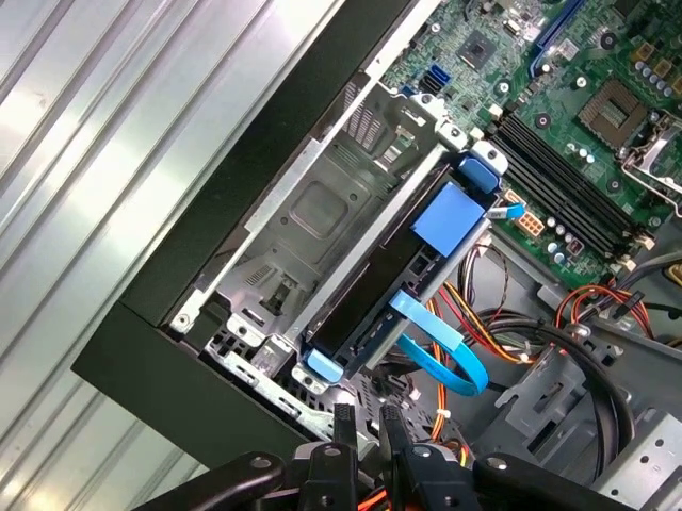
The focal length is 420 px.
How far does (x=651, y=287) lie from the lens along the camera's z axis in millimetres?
343

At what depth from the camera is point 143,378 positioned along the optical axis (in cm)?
16.7

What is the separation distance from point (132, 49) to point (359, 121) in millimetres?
198

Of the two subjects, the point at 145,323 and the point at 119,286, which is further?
the point at 119,286

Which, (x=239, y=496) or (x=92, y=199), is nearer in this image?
(x=239, y=496)

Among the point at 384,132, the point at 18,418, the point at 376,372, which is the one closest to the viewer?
the point at 384,132

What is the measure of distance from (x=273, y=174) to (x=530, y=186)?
0.230 m

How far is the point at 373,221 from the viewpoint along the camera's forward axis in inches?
7.22

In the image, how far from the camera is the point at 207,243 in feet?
0.531

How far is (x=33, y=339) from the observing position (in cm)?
34.2

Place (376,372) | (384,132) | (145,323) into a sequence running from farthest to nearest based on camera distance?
(376,372), (384,132), (145,323)

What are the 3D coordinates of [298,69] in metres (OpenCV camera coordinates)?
(-0.016, -0.071, 0.156)

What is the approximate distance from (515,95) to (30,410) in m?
0.465

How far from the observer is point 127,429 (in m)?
0.351

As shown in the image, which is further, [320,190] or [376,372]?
[320,190]

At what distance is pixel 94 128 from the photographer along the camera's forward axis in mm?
325

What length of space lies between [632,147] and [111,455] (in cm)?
48.8

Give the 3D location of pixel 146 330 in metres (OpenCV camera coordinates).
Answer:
(-0.077, 0.027, 0.165)

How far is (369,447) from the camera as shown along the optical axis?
176 millimetres

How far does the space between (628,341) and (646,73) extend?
0.201 m

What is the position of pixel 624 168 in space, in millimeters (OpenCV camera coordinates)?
(218, -71, 320)

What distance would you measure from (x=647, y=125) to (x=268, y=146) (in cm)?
31.4

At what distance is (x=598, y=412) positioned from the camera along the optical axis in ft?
0.793
